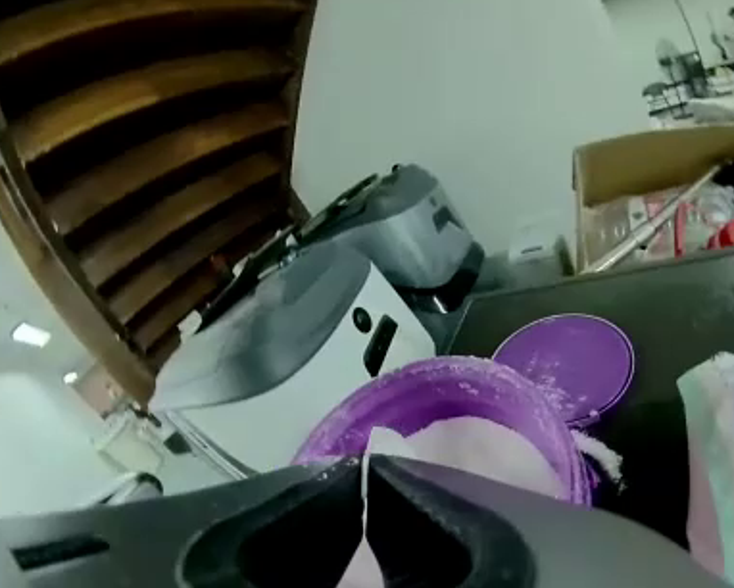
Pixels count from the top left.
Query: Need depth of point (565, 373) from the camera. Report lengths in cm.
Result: Measured from the camera, point (565, 373) is 27.3 centimetres away.
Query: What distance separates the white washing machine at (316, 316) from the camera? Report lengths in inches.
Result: The depth of the white washing machine at (316, 316) is 18.7 inches.
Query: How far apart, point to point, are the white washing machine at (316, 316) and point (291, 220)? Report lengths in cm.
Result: Taking depth into account, the white washing machine at (316, 316) and point (291, 220) are 160.3 centimetres apart.
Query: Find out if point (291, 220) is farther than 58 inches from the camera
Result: yes
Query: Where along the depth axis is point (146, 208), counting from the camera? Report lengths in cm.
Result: The range from the camera to point (146, 208) is 107.9 centimetres.
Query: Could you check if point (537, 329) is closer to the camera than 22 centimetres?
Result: no
